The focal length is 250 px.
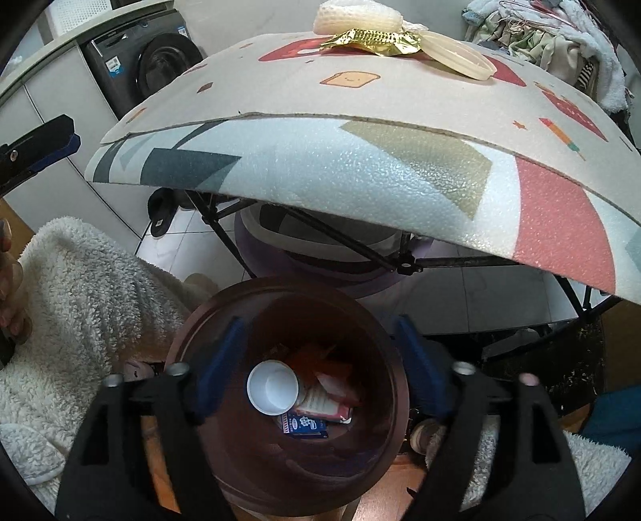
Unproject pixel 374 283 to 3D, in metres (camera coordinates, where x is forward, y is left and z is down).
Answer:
(0.443, -0.098, 0.049)

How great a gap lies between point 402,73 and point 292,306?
0.928 ft

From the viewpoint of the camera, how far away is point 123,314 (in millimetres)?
233

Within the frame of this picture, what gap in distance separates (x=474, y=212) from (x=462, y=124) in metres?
0.067

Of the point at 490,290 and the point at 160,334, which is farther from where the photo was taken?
the point at 490,290

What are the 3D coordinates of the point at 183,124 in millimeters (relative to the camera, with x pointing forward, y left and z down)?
(183, 130, -125)

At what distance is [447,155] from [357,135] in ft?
0.163

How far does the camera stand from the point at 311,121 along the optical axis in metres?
0.137

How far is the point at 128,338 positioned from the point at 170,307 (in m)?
0.119

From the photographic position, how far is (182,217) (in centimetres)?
86.3

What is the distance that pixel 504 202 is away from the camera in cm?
9.2

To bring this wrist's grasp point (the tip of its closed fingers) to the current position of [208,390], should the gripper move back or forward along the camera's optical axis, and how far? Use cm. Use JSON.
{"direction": "back", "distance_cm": 5.4}

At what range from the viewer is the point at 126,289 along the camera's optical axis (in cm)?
25.4

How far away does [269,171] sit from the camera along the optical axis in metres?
0.127

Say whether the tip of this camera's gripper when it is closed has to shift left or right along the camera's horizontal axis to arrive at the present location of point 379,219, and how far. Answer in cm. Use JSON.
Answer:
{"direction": "right", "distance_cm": 2.5}

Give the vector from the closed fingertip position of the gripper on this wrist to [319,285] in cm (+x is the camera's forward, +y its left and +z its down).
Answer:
(13.1, 0.2, -0.6)

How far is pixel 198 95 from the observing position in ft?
0.748

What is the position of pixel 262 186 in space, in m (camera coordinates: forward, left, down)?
(0.126, 0.031, -0.037)

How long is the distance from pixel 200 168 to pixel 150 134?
0.145 m

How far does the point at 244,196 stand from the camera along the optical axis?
13.1cm

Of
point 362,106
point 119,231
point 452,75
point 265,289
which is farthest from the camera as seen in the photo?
point 119,231

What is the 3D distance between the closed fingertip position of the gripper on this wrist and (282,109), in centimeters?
14.6

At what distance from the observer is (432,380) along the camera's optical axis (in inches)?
2.90

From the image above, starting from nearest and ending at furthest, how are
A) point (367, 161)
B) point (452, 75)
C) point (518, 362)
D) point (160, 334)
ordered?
point (367, 161) → point (452, 75) → point (160, 334) → point (518, 362)

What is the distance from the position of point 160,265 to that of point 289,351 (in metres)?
0.654

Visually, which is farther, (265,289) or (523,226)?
(265,289)

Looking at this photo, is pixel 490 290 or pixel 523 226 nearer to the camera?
pixel 523 226
